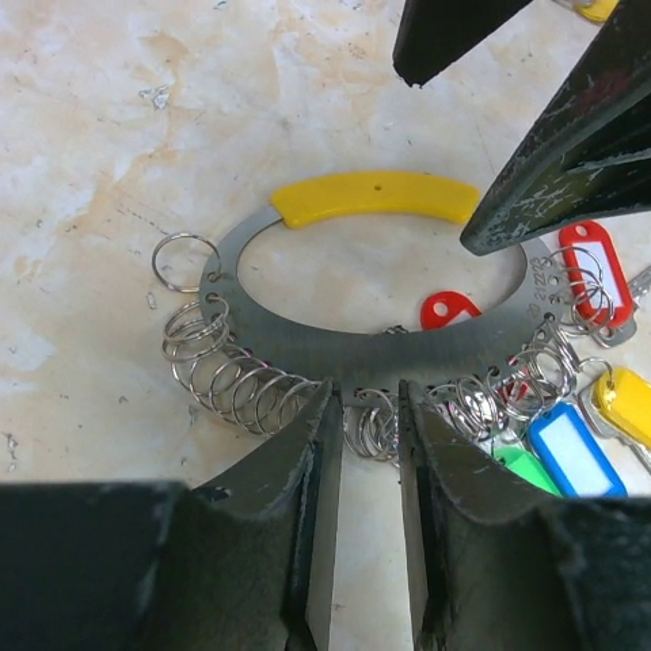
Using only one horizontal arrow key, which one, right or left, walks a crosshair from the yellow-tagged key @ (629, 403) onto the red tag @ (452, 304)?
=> left
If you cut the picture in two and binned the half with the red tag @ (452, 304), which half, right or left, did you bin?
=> right
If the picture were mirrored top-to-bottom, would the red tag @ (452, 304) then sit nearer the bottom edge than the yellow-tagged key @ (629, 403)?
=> yes
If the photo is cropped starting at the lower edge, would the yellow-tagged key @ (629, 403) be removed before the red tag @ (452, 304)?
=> yes
